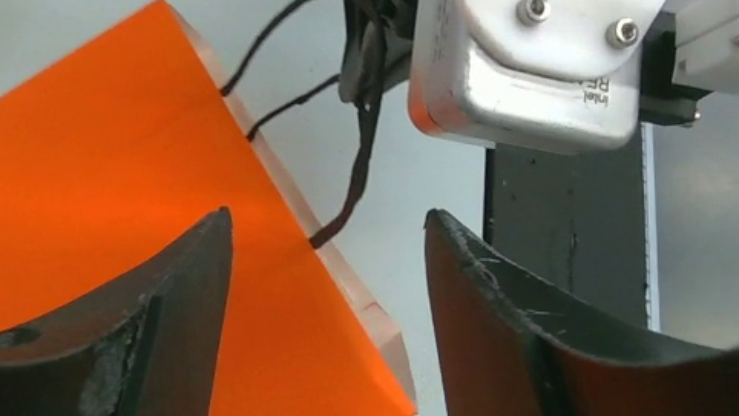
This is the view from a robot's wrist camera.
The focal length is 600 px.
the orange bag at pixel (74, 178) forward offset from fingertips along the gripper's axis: 0.072 m
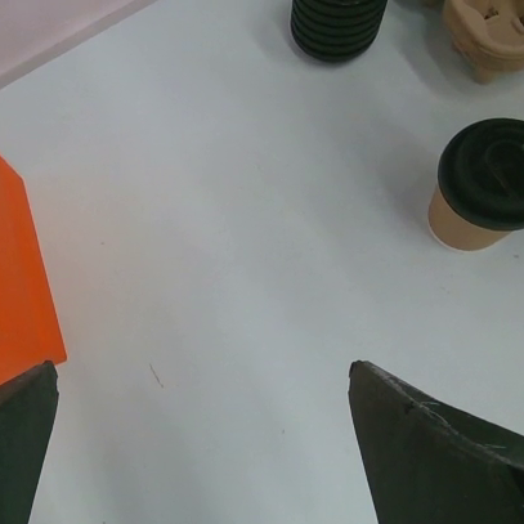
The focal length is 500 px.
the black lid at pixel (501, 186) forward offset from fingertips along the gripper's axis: 0.215 m
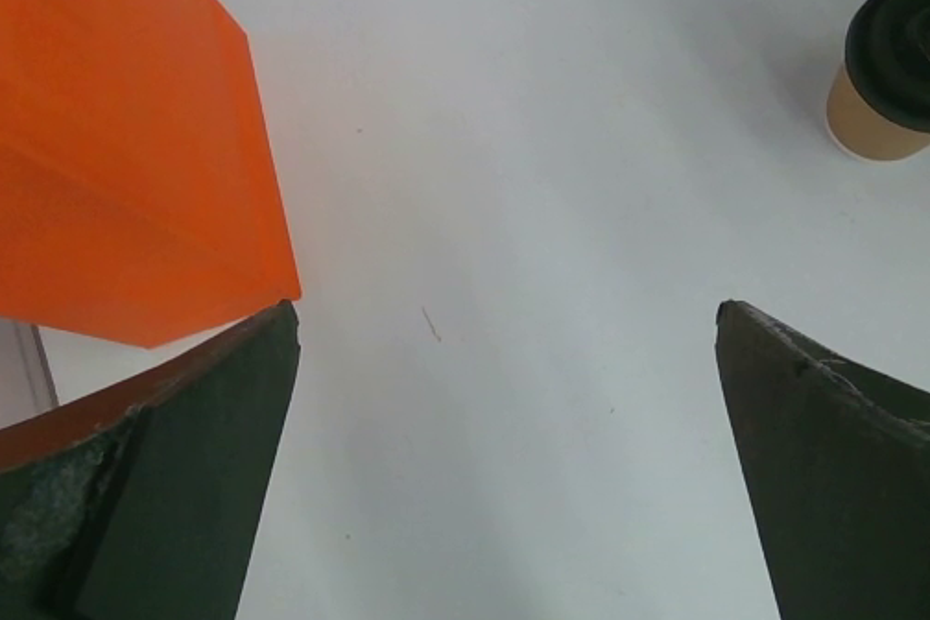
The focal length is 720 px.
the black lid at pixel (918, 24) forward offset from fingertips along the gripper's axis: 0.235 m
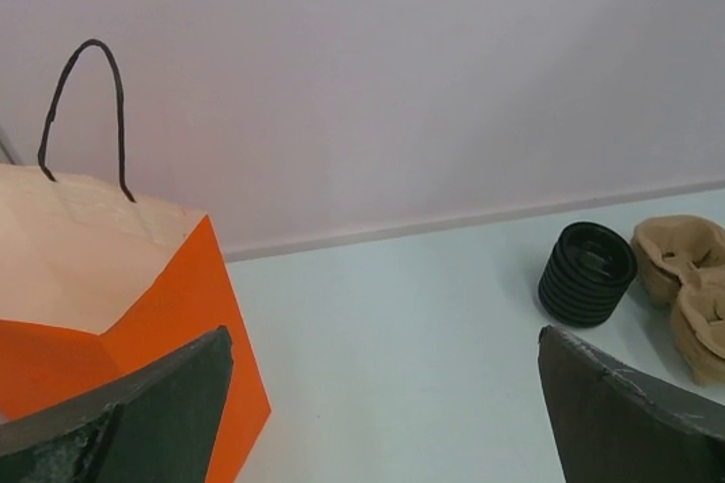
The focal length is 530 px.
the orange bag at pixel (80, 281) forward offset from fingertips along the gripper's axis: 0.227 m
